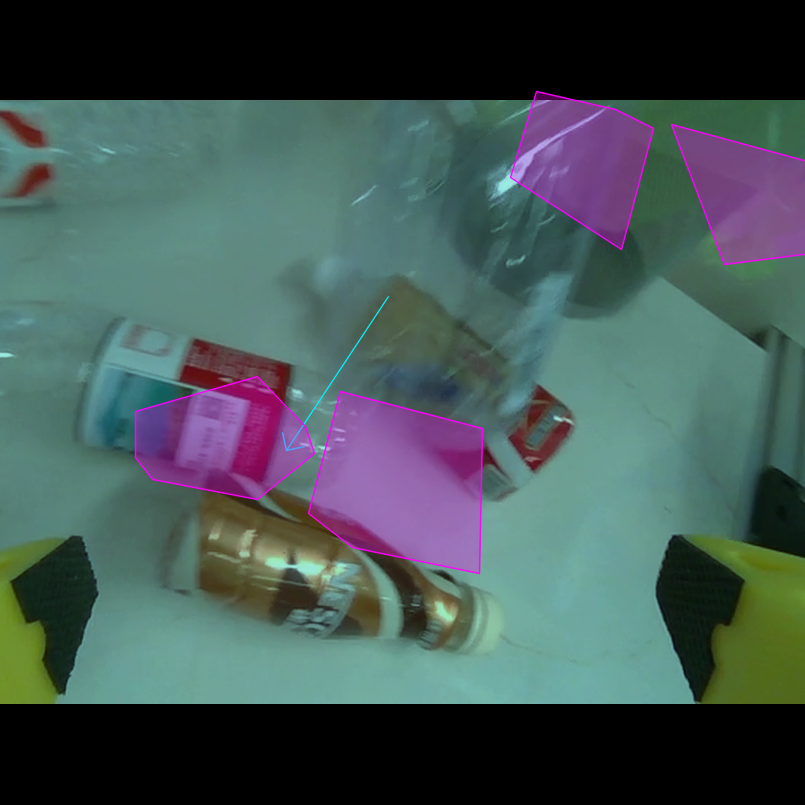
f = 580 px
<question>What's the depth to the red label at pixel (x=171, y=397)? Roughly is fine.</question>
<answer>Around 11 inches</answer>
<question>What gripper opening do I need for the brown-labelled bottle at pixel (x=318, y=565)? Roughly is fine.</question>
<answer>Around 2 inches</answer>
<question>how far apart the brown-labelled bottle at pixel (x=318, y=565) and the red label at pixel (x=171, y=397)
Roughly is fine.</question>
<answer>Around 4 inches</answer>
